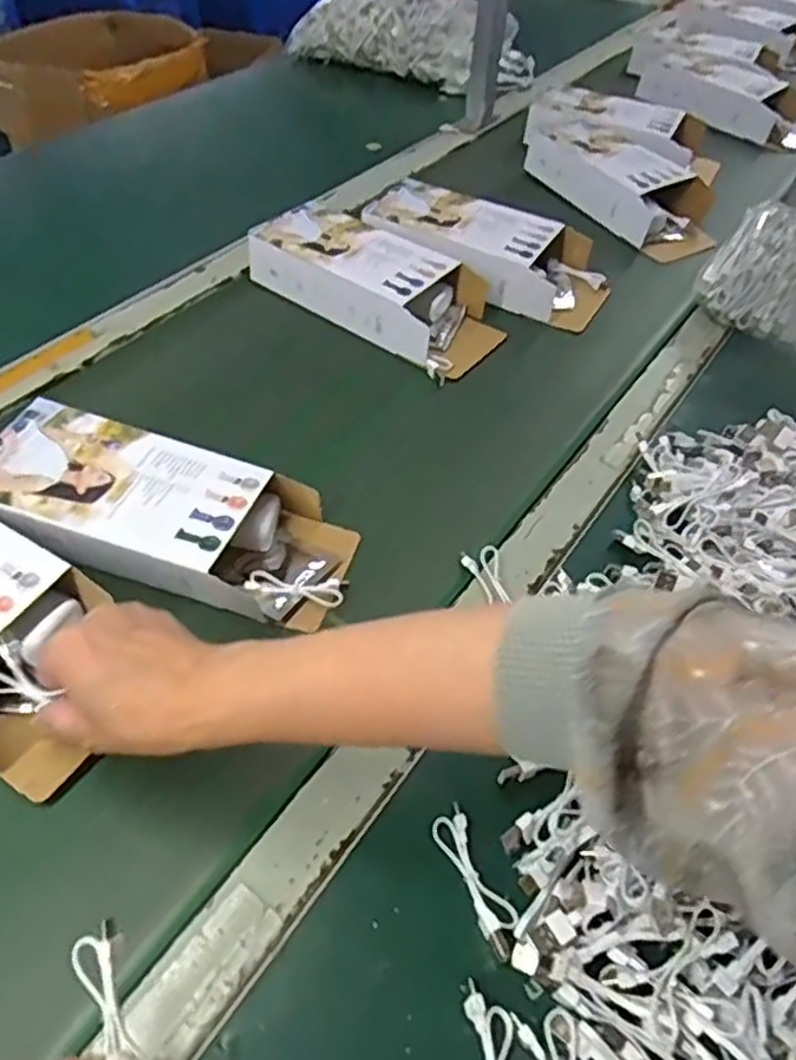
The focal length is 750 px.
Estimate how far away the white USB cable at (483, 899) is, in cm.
39.2
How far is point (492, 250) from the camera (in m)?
0.75
